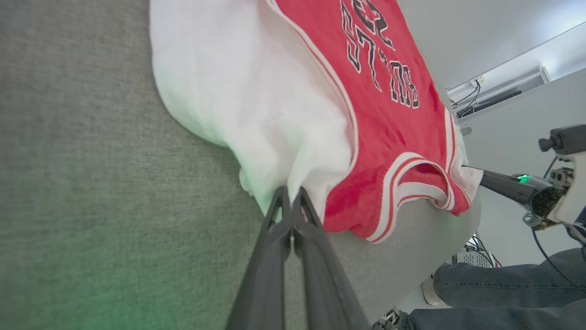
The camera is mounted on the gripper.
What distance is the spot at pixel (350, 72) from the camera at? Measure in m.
0.186m from the camera.
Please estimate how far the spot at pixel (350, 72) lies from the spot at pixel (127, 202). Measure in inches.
Just about 6.8in.
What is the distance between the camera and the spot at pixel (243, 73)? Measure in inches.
I'd say 4.6in.
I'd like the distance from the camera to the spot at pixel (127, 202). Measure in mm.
The spot at pixel (127, 202) sits about 89mm away.
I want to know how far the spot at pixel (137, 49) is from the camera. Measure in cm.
The depth is 9.7cm.
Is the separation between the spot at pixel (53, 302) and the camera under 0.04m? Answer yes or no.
no
